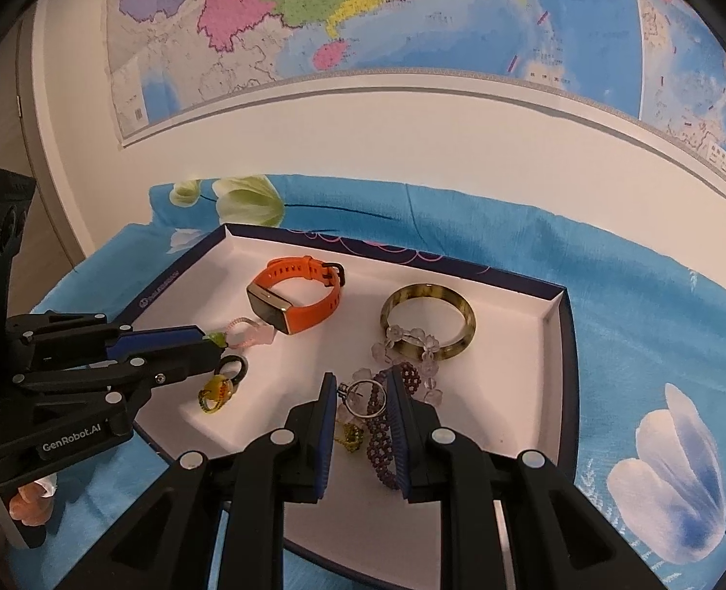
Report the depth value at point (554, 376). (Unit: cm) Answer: 14.4 centimeters
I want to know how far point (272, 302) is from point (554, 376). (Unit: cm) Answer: 17.8 centimeters
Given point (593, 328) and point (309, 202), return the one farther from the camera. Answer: point (309, 202)
